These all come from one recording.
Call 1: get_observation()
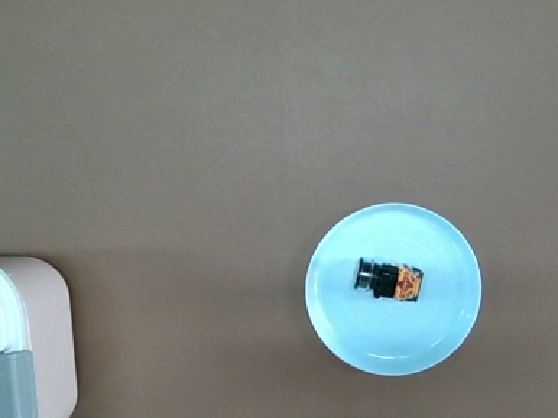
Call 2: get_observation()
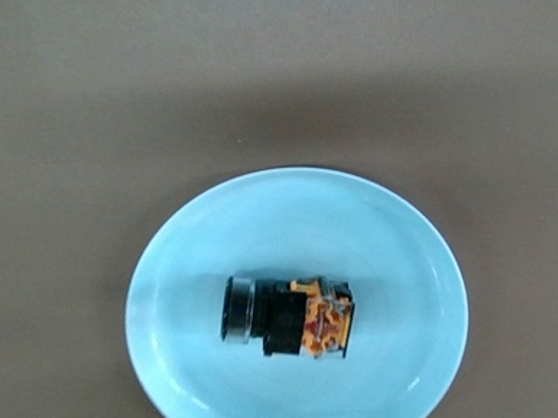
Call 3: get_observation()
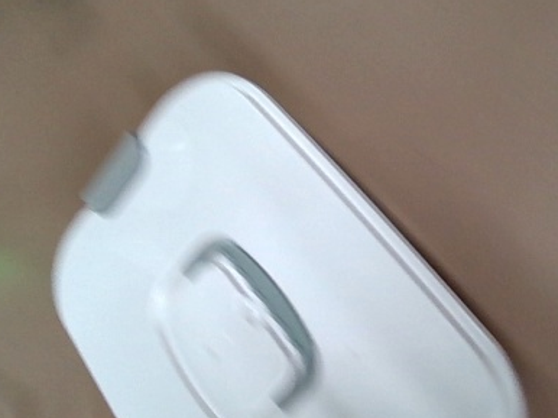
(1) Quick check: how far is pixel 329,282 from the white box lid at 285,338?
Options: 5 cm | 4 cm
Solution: 5 cm
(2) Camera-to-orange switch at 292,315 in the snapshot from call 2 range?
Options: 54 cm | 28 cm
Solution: 28 cm
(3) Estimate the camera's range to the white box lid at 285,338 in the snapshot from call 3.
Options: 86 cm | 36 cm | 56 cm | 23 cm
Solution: 36 cm
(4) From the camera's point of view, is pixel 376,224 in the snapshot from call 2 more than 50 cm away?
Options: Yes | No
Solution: No
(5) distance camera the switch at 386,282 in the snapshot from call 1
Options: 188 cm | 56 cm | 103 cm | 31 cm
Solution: 56 cm
